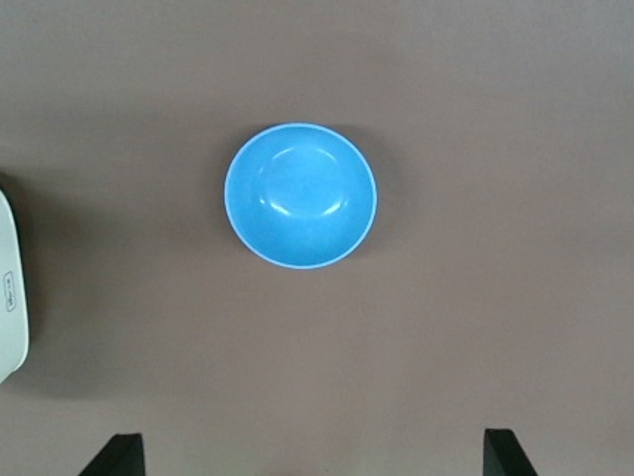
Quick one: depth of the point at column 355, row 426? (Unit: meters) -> 0.659 m
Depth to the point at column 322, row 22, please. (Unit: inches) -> 20.0 in
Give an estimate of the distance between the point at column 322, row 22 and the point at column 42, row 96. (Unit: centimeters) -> 27.1 cm
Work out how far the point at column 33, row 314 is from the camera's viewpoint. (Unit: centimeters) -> 62.9 cm
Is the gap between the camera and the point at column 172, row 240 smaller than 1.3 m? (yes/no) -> yes
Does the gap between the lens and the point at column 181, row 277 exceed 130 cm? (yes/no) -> no
